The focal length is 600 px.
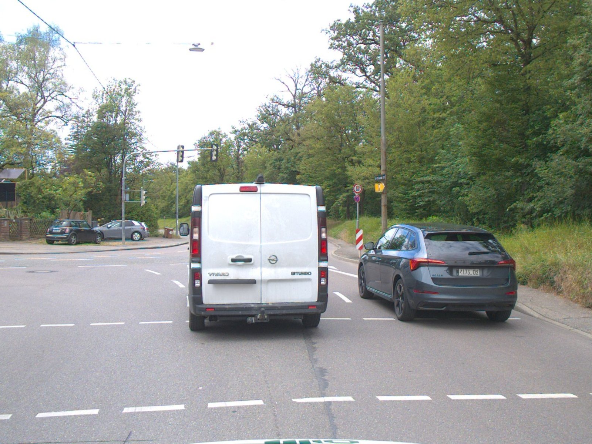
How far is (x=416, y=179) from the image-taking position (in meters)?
29.2

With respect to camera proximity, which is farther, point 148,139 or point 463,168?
point 148,139

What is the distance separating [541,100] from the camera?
21.7m

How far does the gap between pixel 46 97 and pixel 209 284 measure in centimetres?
5198

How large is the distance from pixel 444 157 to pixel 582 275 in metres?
19.9

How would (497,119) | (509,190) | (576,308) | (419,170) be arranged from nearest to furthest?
(576,308) < (497,119) < (509,190) < (419,170)

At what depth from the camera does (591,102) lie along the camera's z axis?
15.5 m

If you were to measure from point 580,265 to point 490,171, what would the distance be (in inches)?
553

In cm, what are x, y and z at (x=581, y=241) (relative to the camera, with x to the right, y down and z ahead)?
(660, 43, 1402)

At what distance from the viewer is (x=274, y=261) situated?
742 cm

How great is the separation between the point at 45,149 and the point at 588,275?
41.2 metres

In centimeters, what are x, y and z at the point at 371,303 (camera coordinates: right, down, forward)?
(138, 143, 1094)

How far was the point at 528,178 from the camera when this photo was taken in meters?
21.1

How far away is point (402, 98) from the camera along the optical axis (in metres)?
32.7

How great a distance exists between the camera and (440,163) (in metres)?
31.0

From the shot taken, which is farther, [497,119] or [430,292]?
[497,119]

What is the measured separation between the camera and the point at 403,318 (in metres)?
9.43

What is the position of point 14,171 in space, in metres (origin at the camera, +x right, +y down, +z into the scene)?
(-19.39, -3.34, 40.74)

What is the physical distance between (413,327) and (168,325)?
350 centimetres

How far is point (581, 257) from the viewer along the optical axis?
11.7 meters

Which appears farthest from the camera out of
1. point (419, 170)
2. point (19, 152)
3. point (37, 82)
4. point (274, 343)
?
point (37, 82)

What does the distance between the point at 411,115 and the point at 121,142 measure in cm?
3112

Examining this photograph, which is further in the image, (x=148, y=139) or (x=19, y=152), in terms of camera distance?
(x=148, y=139)
